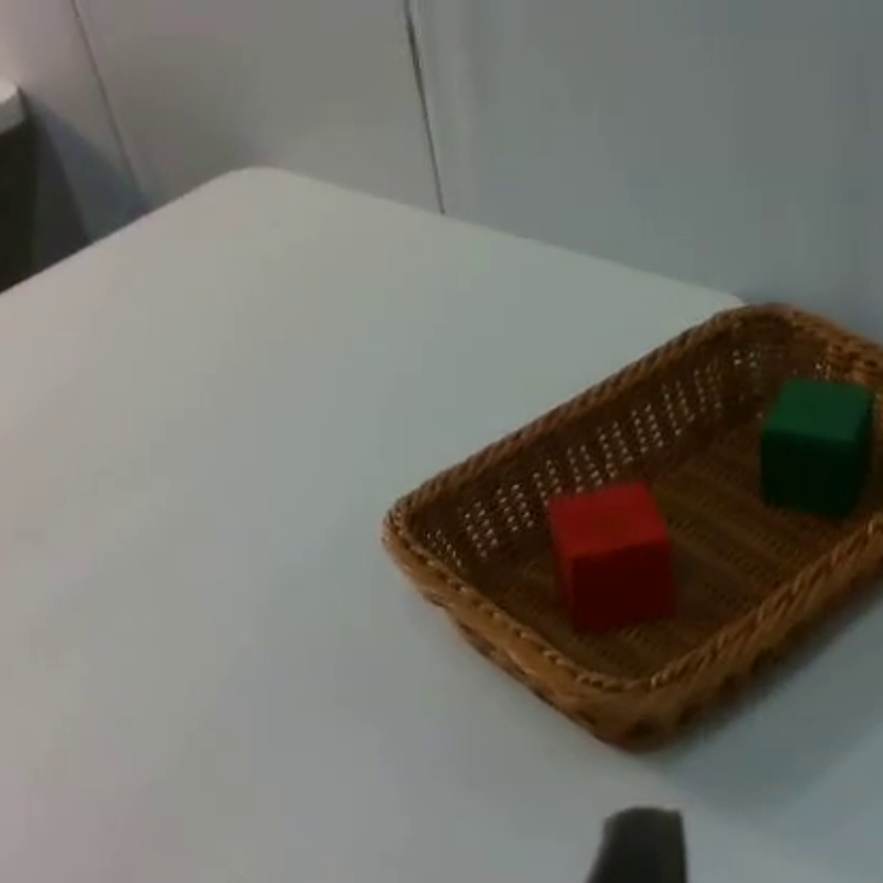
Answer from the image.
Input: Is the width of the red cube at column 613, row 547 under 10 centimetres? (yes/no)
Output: Yes
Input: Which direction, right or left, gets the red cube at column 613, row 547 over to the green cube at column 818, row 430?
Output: Right
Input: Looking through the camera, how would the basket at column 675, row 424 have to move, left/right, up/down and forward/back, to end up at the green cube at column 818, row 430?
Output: 7.0 centimetres right, then 1.0 centimetres down, then 7.0 centimetres back
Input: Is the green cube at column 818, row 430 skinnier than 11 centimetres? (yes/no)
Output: Yes
